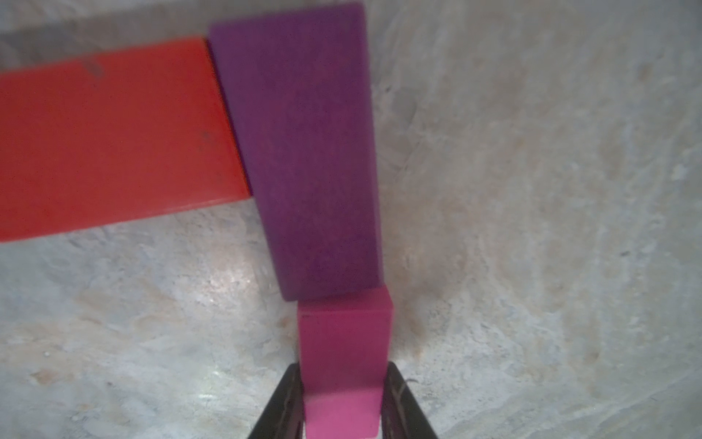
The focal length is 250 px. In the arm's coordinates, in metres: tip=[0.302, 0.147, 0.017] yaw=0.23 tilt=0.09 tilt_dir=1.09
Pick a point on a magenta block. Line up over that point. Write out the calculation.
Magenta block: at (344, 334)
Going straight down, the gripper lands at: (343, 370)
Gap right in the picture ~ 0.000 m
Gap up in the picture ~ 0.029 m
Picture right, in the arm's axes = (cos(yaw), sin(yaw)) = (cos(0.23), sin(0.23)) = (0.974, 0.228)
Picture up, in the arm's axes = (-sin(yaw), cos(yaw)) = (-0.228, 0.974)
Move = gap right * picture right + gap up * picture up = 0.000 * (0.974, 0.228) + 0.029 * (-0.228, 0.974) = (-0.007, 0.028) m
New position = tip + move = (0.302, 0.147) + (-0.007, 0.028) = (0.295, 0.175) m
Distance to move = sqrt((-0.007)**2 + 0.028**2) = 0.029 m
Lined up before the move (within 0.02 m)? 0.029 >= 0.02, so no
